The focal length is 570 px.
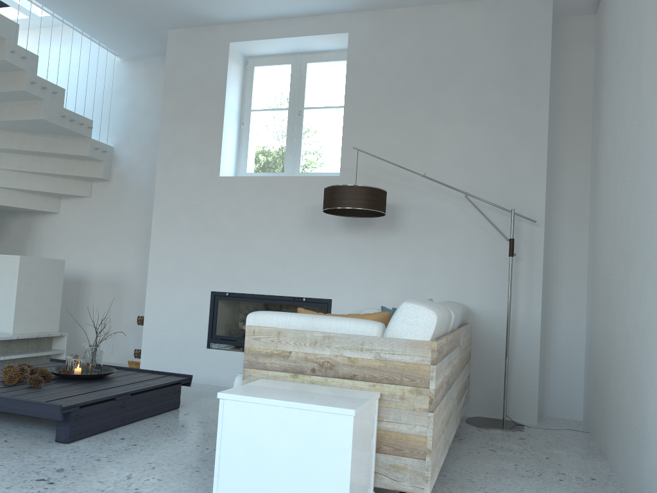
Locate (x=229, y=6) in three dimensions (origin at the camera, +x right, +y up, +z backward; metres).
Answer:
(-0.84, 2.10, -4.85)

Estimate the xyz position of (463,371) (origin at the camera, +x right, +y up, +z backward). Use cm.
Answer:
(85, -74, -356)

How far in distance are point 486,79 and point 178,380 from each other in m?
3.21

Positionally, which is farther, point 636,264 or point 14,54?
point 14,54

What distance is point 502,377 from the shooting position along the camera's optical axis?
4209 millimetres

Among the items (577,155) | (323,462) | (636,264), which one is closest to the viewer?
(323,462)

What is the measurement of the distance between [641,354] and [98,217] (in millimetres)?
5287

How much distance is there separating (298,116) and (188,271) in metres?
1.72

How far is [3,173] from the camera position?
580 cm

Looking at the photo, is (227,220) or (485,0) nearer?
(485,0)

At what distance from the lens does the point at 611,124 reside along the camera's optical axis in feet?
11.8

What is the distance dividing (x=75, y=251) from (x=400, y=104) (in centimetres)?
382

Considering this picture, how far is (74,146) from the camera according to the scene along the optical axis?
5.74 metres

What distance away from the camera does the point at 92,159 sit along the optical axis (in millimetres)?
5909

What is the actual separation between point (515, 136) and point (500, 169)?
27 centimetres

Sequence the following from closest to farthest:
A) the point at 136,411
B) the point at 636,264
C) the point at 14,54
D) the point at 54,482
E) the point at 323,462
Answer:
the point at 323,462
the point at 54,482
the point at 636,264
the point at 136,411
the point at 14,54

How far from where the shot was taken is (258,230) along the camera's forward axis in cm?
491

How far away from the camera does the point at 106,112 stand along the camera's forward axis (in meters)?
6.15

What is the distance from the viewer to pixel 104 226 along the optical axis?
6.04 meters

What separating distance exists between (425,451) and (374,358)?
0.39m

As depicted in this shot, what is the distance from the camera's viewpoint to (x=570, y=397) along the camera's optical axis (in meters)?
4.42

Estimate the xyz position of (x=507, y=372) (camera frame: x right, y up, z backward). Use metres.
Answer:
(1.28, -0.85, -4.06)

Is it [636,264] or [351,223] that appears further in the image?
[351,223]
